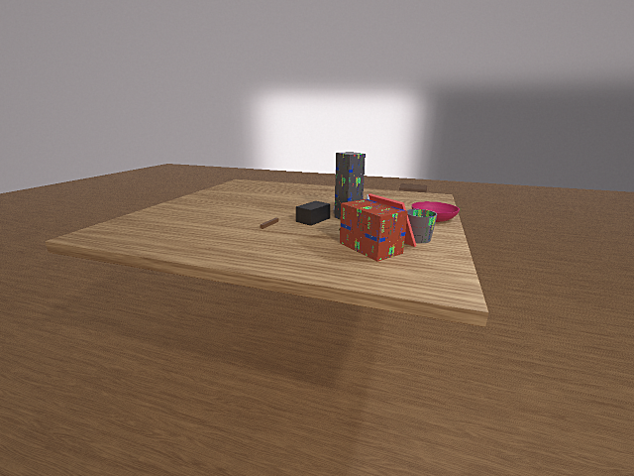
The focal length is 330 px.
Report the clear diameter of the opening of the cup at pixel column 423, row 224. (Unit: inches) 2.6 in
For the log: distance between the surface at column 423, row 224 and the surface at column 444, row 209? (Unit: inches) 10.9 in
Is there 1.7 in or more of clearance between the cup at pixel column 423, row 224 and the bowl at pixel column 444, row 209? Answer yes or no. Yes
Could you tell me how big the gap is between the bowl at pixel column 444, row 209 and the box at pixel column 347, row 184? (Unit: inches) 5.7 in
